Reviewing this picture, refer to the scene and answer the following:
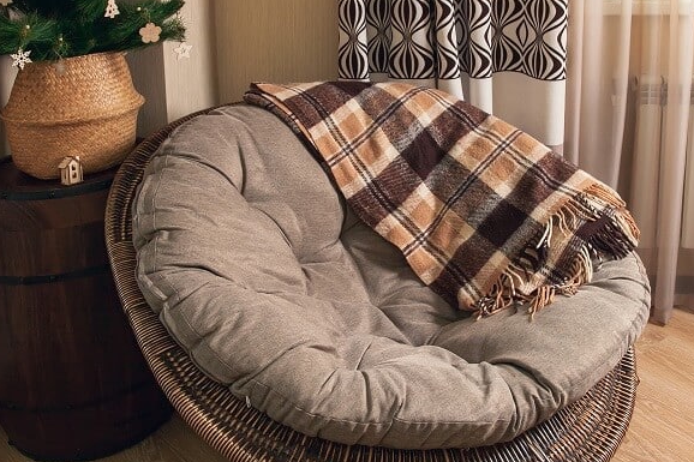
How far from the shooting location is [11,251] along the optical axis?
1.77 meters

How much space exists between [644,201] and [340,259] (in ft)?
3.18

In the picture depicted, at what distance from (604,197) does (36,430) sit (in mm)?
1197

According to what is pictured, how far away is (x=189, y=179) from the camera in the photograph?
172 centimetres

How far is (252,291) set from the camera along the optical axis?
1583 millimetres

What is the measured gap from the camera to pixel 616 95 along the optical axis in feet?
7.73

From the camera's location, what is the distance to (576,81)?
235 cm

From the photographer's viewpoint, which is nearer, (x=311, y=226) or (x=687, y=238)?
(x=311, y=226)

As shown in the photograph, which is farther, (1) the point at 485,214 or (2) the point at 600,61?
(2) the point at 600,61

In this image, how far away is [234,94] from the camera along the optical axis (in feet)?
7.80

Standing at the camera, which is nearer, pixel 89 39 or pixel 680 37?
pixel 89 39

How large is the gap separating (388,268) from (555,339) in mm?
456

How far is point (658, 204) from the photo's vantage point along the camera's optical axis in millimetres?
2472

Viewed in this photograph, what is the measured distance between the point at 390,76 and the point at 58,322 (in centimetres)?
95

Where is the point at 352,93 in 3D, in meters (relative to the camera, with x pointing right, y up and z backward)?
(0.01, 0.29, -2.02)

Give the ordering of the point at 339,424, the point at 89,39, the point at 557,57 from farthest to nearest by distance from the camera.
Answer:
the point at 557,57, the point at 89,39, the point at 339,424

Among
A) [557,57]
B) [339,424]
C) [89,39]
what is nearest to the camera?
[339,424]

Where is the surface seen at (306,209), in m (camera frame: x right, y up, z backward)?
(-0.08, 0.04, -1.88)

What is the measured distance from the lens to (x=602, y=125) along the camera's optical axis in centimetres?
242

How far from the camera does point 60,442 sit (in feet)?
6.29

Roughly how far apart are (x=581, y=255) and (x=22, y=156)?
3.48 feet

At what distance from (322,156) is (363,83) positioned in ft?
0.79

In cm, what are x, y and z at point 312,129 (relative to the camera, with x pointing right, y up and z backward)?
(-7, 20, -192)
